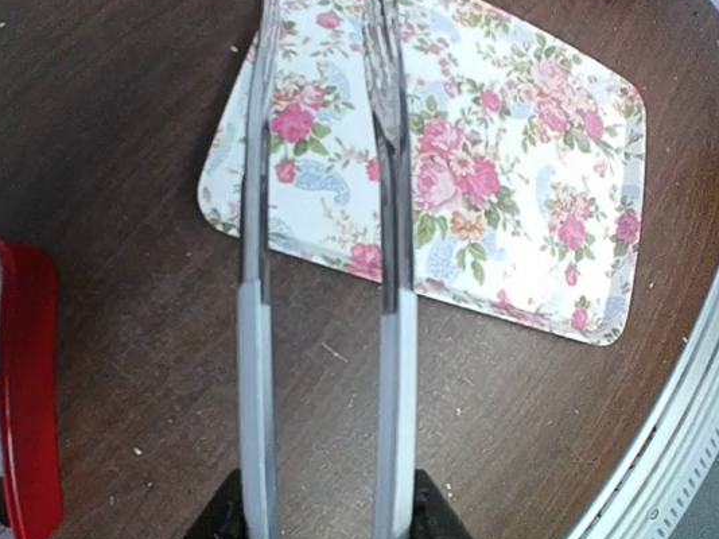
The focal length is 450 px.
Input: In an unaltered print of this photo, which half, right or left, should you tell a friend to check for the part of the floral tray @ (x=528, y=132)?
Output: right
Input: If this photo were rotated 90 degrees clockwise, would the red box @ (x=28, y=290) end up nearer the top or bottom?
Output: top
